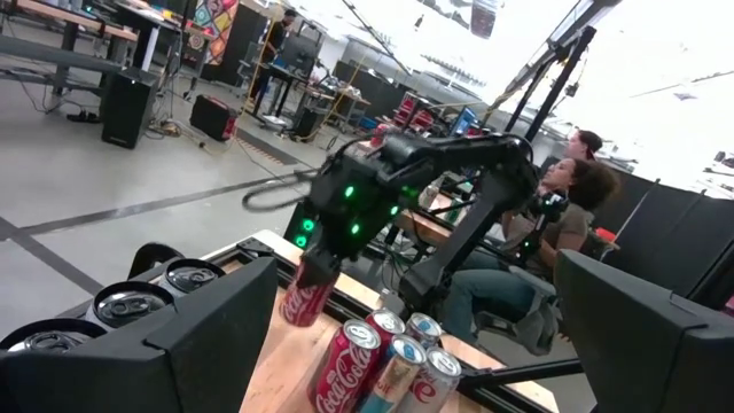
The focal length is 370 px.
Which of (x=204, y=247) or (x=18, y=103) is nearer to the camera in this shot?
(x=204, y=247)

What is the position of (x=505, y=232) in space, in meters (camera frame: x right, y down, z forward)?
(0.711, 0.119, 1.938)

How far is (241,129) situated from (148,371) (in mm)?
5510

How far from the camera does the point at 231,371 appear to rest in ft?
0.261

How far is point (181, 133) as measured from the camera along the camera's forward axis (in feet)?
13.600

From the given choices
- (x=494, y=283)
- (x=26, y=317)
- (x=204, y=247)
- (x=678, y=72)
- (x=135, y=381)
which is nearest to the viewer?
(x=135, y=381)

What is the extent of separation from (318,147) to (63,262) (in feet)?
14.032

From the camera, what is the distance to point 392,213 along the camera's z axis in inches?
20.16

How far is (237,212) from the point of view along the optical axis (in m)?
2.961

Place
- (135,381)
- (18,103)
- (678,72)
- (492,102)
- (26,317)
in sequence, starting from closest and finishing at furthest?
1. (135,381)
2. (26,317)
3. (18,103)
4. (678,72)
5. (492,102)

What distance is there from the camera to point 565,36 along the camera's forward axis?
2575 mm

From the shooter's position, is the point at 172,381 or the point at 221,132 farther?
the point at 221,132

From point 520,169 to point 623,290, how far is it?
574 millimetres

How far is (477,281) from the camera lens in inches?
75.27

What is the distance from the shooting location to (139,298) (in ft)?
0.912

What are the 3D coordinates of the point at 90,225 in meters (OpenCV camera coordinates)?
(-1.551, 0.088, 2.041)

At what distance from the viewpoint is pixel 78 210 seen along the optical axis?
2.125 meters

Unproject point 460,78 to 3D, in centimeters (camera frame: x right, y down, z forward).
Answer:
(124.0, -177.9, 503.0)

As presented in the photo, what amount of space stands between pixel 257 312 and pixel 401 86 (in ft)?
17.851

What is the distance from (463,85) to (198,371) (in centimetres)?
540.9

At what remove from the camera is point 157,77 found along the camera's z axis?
3.435 metres

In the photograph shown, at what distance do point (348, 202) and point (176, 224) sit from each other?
231.9 cm

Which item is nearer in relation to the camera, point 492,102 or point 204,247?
point 204,247
